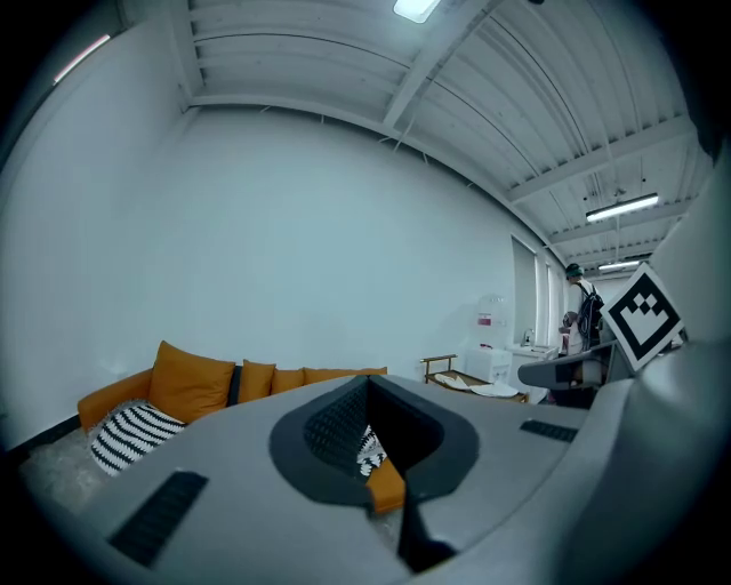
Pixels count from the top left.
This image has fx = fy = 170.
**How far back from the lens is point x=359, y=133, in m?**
About 1.253 m.

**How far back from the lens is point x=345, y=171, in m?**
About 1.177 m.

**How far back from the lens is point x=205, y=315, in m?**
About 0.786 m.

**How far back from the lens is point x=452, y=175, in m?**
About 1.626 m.

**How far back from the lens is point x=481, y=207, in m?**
About 1.738 m.

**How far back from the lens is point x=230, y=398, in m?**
About 0.678 m.

